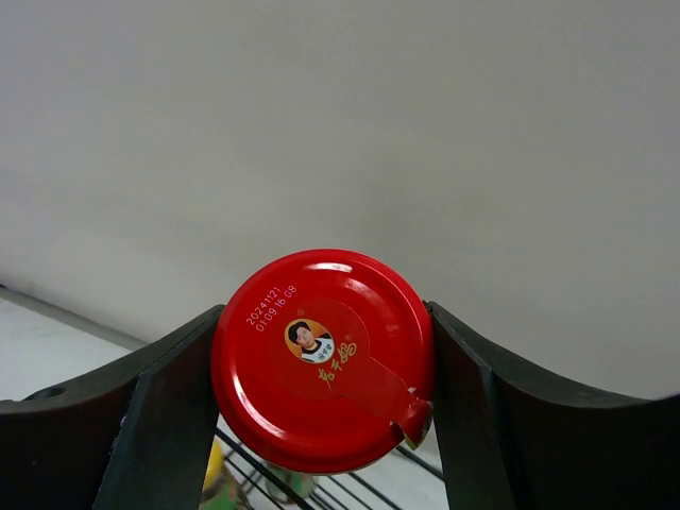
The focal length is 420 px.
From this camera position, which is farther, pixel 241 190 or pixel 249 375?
pixel 241 190

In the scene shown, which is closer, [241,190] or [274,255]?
[241,190]

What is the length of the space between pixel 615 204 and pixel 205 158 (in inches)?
14.46

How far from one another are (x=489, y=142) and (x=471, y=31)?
3.16 inches

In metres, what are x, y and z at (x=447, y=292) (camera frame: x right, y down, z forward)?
(0.106, 0.035, 0.422)

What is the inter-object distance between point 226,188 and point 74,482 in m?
0.400

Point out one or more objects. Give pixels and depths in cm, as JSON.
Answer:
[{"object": "plain wall", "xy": [340, 129], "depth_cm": 35.6}, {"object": "upright red-lidded jar", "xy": [319, 352], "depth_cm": 11.6}]

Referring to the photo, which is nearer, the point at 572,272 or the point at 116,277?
the point at 572,272

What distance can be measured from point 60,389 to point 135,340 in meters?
0.695

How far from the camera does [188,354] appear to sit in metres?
0.101

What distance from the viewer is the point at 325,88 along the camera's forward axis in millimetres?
340

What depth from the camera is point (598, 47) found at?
0.263 metres

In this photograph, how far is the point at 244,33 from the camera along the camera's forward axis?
335 millimetres

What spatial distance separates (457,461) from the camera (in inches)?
3.84

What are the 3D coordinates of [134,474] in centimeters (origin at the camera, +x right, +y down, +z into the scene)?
(-3.7, 3.9, 7.4)

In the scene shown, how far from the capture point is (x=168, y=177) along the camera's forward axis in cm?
45.8

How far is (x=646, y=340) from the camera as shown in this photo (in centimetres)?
37.5

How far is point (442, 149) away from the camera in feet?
1.103
